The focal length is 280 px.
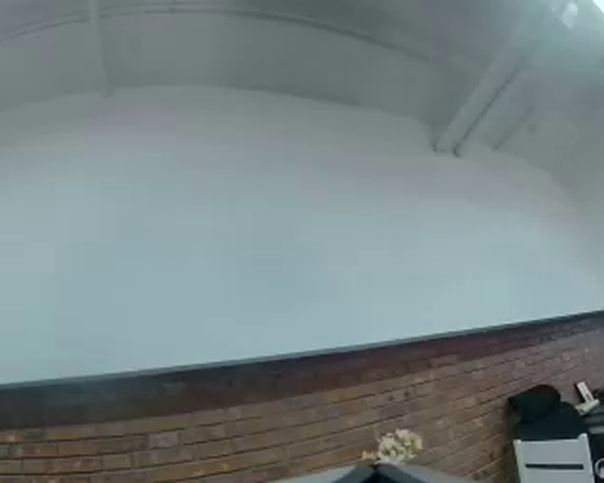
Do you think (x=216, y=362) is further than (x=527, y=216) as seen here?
No

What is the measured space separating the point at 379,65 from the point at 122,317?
1973 millimetres

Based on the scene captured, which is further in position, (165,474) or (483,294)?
(483,294)

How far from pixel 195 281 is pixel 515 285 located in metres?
1.675

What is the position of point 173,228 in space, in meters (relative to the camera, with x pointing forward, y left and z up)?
(1.183, 0.518, 0.069)

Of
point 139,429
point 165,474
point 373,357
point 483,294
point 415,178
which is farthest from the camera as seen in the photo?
point 415,178

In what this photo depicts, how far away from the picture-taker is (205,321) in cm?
97.9

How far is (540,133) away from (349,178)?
2149mm

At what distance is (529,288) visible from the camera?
1399 millimetres

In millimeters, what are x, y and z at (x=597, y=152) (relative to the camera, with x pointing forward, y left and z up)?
(2054, -2854, 1177)

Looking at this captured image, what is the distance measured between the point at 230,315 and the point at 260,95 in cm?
145.3

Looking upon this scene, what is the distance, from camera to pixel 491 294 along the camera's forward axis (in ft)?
4.264

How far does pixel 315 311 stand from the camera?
3.508 ft

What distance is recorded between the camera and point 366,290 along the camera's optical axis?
1.164 metres

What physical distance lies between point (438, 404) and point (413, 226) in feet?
3.006

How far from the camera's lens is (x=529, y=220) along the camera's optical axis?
182.6cm

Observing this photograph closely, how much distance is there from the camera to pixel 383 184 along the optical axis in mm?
1589

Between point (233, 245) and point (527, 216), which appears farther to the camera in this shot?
point (527, 216)

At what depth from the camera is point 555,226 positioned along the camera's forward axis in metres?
1.923

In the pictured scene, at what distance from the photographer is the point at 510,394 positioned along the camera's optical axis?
110.6cm

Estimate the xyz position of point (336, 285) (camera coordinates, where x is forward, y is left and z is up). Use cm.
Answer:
(115.4, -13.6, -17.3)

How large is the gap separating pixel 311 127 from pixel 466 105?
3.333 feet

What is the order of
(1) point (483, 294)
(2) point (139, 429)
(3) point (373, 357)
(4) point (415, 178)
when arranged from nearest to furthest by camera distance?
(2) point (139, 429) < (3) point (373, 357) < (1) point (483, 294) < (4) point (415, 178)
